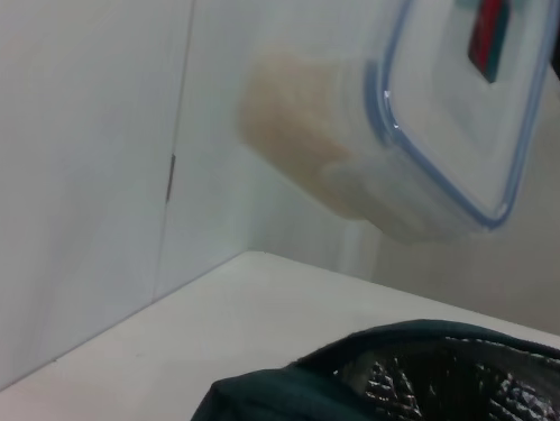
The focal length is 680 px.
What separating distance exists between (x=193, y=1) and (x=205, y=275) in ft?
0.97

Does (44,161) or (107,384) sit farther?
(107,384)

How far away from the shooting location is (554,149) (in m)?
1.52

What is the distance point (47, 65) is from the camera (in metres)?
0.41

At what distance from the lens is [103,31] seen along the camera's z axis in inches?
18.03

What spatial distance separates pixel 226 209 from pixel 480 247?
1.03 meters

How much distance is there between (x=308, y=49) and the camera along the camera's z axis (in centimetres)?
83.7

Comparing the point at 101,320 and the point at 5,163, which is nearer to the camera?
the point at 5,163

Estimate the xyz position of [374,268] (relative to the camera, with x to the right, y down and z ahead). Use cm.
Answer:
(23.2, 14.4, 169.5)

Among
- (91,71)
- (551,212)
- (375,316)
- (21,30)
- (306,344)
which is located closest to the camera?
(21,30)

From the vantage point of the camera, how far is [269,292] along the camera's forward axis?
71.9 centimetres

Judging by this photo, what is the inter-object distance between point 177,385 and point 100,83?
0.23 m

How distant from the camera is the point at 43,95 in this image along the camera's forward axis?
16.44 inches

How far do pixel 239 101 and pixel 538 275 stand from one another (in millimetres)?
1121

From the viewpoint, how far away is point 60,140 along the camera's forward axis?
0.44m

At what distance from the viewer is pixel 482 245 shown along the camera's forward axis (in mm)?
1614

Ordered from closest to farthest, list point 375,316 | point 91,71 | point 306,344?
point 91,71 → point 306,344 → point 375,316

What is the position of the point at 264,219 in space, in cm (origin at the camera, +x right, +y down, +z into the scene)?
(-1.9, 1.1, 84.6)

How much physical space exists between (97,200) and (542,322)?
135.1 cm

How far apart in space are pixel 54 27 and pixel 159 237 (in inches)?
9.34

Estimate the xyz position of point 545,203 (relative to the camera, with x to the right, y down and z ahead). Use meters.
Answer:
(0.589, -0.015, 1.549)

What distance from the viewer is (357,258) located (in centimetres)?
145.5

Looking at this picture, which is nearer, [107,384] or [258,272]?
[107,384]
